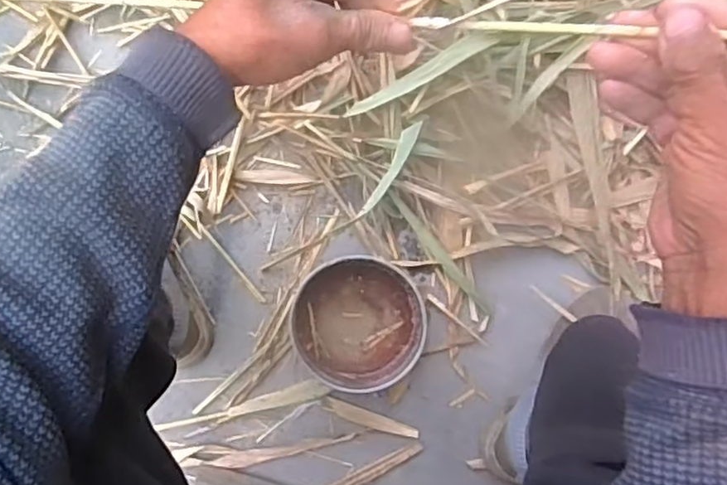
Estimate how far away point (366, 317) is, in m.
0.75
